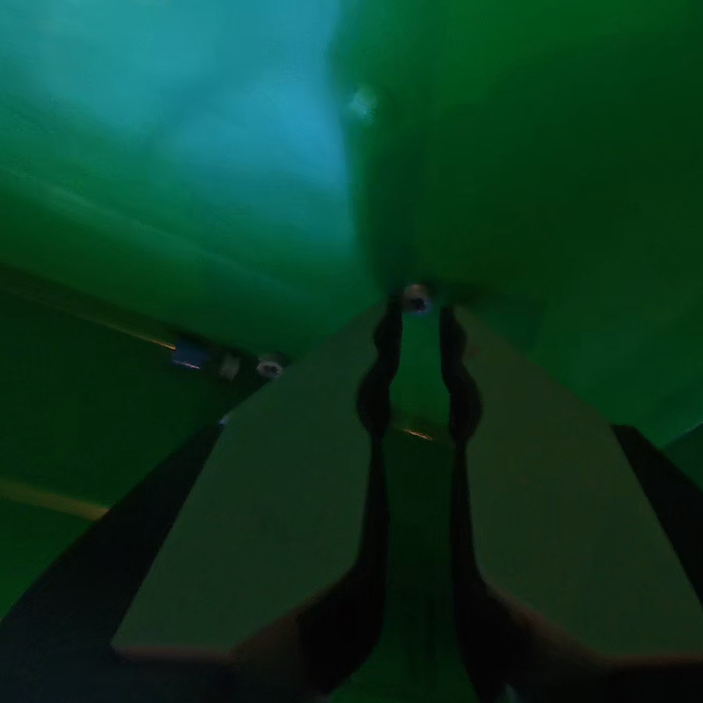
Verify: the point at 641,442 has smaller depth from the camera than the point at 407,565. yes
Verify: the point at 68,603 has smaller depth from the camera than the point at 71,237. yes
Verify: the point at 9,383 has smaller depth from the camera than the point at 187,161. no
